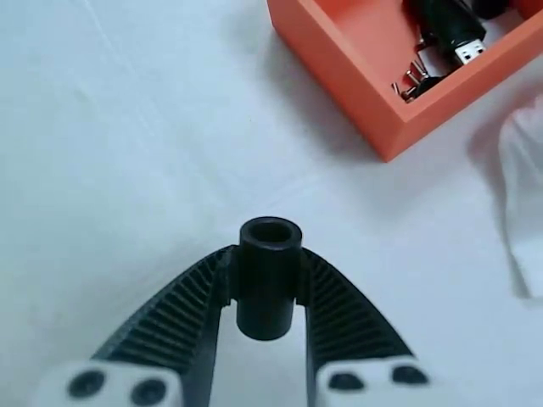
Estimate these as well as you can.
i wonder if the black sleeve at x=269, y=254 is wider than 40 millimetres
no
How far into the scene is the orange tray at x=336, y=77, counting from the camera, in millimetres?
178 millimetres
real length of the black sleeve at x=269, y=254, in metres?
0.043 metres
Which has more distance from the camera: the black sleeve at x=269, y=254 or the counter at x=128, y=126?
the counter
